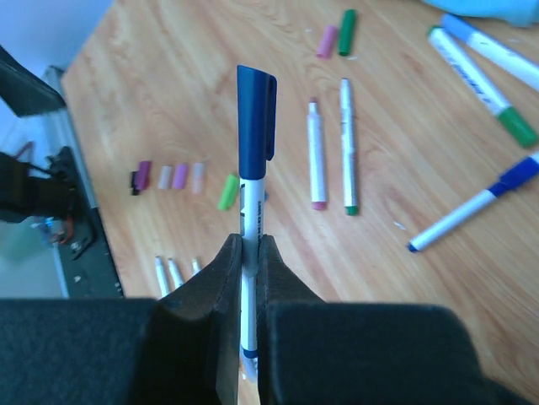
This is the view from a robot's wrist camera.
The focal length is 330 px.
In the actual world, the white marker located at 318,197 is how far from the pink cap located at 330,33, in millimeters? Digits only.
163
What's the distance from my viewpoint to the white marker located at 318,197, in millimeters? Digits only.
304
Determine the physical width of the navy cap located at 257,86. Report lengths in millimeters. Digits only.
14
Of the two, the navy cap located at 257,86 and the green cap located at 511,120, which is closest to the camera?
navy cap
